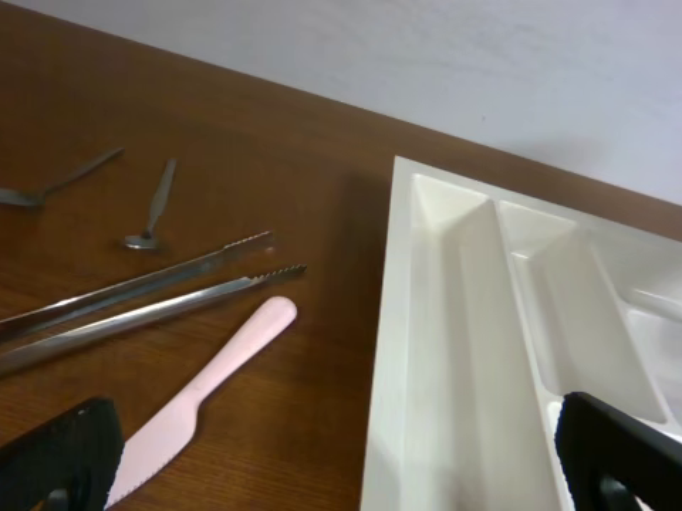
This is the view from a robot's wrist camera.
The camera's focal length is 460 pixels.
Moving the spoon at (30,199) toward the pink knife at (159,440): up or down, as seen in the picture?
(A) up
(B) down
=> (B)
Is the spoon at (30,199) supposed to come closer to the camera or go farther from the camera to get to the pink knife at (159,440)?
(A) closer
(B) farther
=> (A)
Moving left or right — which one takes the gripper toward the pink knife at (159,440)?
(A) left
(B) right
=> (A)
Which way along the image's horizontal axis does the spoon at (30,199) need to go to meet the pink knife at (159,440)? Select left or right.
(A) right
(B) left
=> (A)
